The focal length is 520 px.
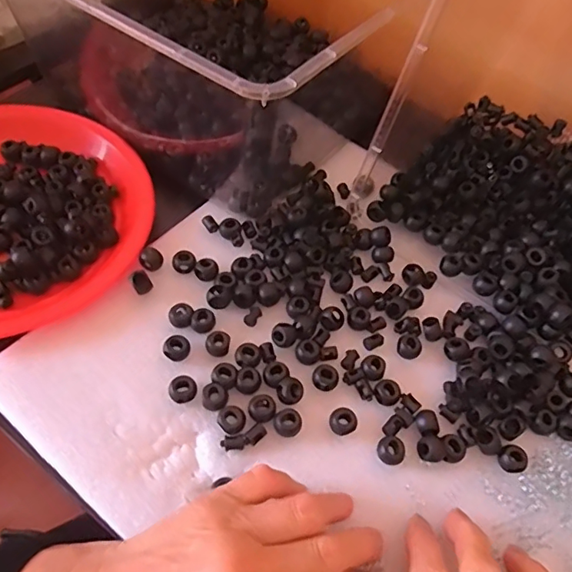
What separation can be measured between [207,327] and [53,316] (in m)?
0.105

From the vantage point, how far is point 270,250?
40.8 centimetres

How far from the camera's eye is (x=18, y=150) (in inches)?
17.62

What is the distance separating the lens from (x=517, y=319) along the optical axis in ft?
1.256

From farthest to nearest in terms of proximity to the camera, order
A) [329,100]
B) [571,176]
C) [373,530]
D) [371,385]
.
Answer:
[329,100] > [571,176] > [371,385] > [373,530]

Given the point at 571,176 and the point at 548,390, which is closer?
the point at 548,390

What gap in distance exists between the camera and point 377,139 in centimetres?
39.0

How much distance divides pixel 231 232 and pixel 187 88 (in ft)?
0.488

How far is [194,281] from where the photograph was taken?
15.55 inches

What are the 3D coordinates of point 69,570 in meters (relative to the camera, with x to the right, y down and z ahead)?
(-0.106, 0.139, 0.254)

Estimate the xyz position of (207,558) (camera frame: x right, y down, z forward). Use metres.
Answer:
(-0.037, 0.127, 0.243)

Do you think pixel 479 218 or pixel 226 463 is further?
pixel 479 218

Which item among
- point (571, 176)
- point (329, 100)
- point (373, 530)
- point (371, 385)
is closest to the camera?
point (373, 530)

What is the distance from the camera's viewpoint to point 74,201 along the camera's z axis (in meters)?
0.419

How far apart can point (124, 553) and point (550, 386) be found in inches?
11.55

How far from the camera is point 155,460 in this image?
323 millimetres

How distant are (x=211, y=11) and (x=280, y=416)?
412mm

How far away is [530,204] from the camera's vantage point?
433mm

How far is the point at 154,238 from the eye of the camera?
412mm

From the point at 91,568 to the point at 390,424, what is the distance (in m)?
0.192

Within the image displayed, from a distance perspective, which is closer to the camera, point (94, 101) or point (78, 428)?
point (78, 428)

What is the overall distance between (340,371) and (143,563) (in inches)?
6.70

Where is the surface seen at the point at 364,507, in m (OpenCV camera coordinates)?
(0.047, 0.134, 0.315)
